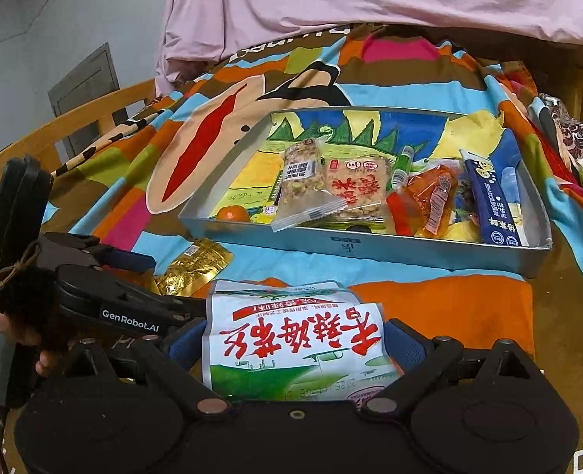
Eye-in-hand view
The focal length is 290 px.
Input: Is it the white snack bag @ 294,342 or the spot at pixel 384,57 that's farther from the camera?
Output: spot at pixel 384,57
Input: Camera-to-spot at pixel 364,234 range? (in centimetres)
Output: 21.1
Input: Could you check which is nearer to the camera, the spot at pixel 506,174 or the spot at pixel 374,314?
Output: spot at pixel 374,314
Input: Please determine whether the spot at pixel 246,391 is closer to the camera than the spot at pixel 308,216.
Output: Yes.
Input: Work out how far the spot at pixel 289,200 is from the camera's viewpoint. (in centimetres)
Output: 23.3
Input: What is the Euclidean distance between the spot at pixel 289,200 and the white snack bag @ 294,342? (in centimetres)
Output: 13.8
